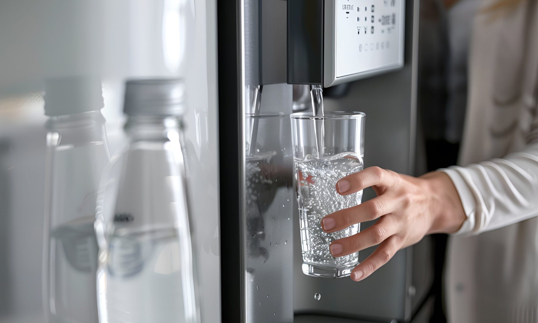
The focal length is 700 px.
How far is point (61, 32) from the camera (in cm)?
38.8
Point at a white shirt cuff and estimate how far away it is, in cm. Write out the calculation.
Pixel: (463, 199)
Endpoints: (454, 165), (471, 233)
Span in pixels = √((471 - 454)² + (233 - 165)²) = 70 px
Real span ≈ 7.4 cm
Distance = focal length × real span / span in pixels = 700 × 7.4 / 70 = 74.0 cm
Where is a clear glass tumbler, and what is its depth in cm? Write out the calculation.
Pixel: (319, 179)
Endpoints: (322, 276), (327, 113)
Span in pixels = √((327 - 322)² + (276 - 113)²) = 163 px
Real span ≈ 13.6 cm
Distance = focal length × real span / span in pixels = 700 × 13.6 / 163 = 58.4 cm
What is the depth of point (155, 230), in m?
0.449
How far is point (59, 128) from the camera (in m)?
0.390
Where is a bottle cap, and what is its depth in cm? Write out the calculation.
Pixel: (155, 97)
Endpoints: (124, 98), (184, 96)
Span in pixels = √((184 - 124)² + (98 - 96)²) = 60 px
Real span ≈ 3.8 cm
Distance = focal length × real span / span in pixels = 700 × 3.8 / 60 = 44.3 cm
